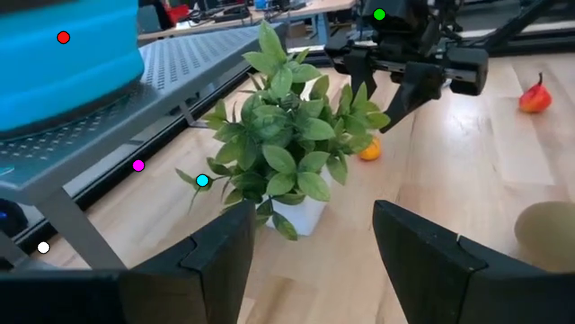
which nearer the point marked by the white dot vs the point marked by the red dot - the point marked by the red dot
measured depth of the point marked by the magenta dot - 0.46 meters
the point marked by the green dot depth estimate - 0.28 meters
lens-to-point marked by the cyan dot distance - 0.24 meters
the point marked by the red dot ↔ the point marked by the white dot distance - 0.28 meters
